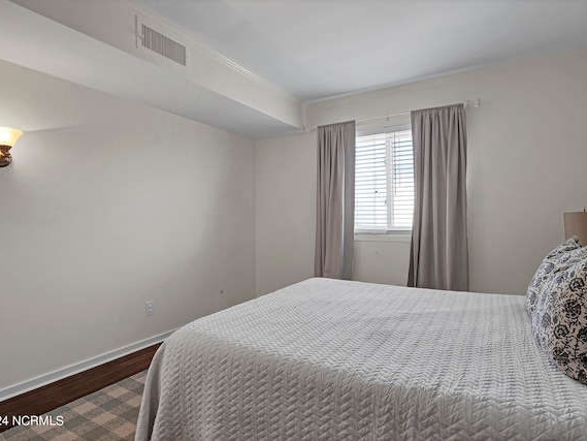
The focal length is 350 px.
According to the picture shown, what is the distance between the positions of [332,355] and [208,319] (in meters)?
0.74

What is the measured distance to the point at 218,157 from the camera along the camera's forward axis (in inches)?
162

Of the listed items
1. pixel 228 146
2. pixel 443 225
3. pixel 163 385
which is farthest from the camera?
pixel 228 146

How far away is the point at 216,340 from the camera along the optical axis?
155cm

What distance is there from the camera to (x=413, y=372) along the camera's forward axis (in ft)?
4.00

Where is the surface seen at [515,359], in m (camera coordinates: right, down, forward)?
(0.82, 0.52, 1.28)

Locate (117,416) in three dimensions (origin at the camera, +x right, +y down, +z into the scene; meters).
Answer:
(-1.04, 1.15, 2.08)

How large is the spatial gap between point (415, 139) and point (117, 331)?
3319 mm

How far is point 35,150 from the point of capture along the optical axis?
253 centimetres

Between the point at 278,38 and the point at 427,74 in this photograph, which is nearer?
the point at 278,38

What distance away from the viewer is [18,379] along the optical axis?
95.6 inches

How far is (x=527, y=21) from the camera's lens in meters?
2.48

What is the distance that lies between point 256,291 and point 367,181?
6.80ft

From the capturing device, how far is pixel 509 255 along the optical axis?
3.19 metres

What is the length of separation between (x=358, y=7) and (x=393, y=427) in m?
2.41

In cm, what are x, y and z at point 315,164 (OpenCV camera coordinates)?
(26, -67, 423)

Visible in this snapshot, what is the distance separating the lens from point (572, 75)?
116 inches

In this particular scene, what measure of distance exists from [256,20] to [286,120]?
4.88 ft

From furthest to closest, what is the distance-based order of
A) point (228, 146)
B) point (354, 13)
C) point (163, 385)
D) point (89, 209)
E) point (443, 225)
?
1. point (228, 146)
2. point (443, 225)
3. point (89, 209)
4. point (354, 13)
5. point (163, 385)

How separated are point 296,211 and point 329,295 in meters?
2.14

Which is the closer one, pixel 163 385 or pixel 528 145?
pixel 163 385

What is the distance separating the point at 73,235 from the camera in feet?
9.01

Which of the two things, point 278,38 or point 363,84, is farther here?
point 363,84
